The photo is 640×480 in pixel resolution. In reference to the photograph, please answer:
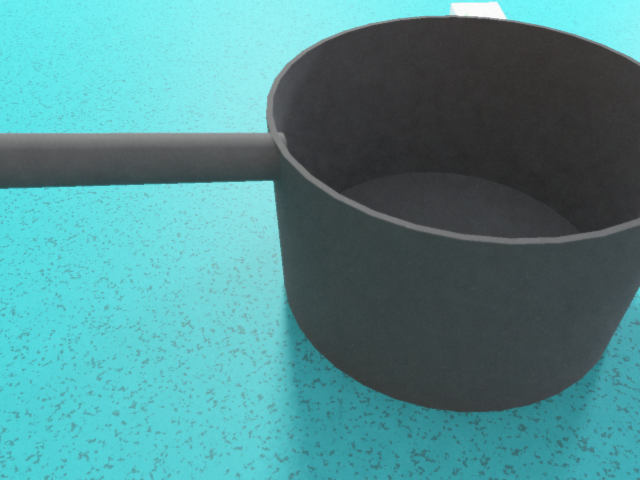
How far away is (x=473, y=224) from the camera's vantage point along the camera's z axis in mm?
395

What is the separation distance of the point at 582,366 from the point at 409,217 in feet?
0.47

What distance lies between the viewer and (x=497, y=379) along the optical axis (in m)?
0.28

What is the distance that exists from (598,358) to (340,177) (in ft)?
0.63

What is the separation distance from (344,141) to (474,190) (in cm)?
9.8

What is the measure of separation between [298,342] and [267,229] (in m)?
0.10

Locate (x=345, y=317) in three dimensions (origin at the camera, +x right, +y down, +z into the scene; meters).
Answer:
(0.012, 0.036, 0.285)

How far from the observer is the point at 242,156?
264 millimetres

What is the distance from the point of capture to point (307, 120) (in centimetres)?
35.7

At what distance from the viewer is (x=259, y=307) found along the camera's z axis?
0.35m

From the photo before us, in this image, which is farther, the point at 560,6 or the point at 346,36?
the point at 560,6

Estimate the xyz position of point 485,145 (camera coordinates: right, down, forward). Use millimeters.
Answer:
(111, -64, 414)

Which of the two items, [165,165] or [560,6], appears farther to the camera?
[560,6]

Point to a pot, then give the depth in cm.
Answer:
(431, 161), 43.1 cm

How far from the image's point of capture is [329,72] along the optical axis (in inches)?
14.00

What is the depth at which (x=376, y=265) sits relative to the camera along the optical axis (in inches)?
9.76

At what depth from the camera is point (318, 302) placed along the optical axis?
11.70 inches
